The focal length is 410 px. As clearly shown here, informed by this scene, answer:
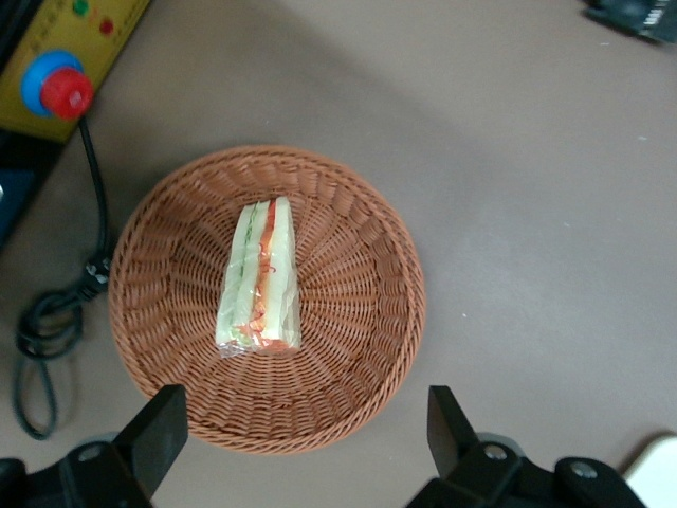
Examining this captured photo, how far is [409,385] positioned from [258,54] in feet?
1.233

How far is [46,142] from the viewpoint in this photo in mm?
380

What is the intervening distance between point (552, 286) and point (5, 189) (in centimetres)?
53.2

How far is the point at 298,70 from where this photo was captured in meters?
0.406

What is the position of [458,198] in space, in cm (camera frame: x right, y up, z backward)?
(12.0, 6.3, -42.1)

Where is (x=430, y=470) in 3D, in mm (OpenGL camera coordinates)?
(99, -235, -455)

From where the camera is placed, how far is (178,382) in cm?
40.8

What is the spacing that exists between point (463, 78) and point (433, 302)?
8.96 inches

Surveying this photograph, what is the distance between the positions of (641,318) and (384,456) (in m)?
0.315

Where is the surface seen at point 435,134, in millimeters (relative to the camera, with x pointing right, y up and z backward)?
(95, 126, -413)

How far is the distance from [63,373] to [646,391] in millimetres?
635

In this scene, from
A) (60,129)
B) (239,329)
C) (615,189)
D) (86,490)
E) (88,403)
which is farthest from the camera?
(88,403)

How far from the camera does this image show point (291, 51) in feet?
1.325

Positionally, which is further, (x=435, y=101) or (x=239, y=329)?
(x=435, y=101)

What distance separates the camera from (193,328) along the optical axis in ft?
1.383

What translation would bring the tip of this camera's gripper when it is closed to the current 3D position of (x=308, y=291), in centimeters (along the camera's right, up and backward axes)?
(-2.1, 2.0, -24.7)

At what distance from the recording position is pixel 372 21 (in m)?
0.400

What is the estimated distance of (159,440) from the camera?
125 mm

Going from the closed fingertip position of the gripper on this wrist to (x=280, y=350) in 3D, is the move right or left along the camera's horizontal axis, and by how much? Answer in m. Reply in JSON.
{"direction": "left", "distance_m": 0.036}

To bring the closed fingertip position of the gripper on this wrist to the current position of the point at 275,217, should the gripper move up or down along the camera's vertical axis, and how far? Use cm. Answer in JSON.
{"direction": "up", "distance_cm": 9.0}

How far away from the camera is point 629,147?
0.415 meters

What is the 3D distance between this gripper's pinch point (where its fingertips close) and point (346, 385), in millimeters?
264

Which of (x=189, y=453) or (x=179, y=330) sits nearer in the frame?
(x=179, y=330)

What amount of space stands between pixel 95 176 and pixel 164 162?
7.1 centimetres

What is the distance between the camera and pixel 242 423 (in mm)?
408

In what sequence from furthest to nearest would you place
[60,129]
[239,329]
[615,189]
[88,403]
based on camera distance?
[88,403] > [615,189] > [60,129] > [239,329]

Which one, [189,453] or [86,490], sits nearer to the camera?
[86,490]
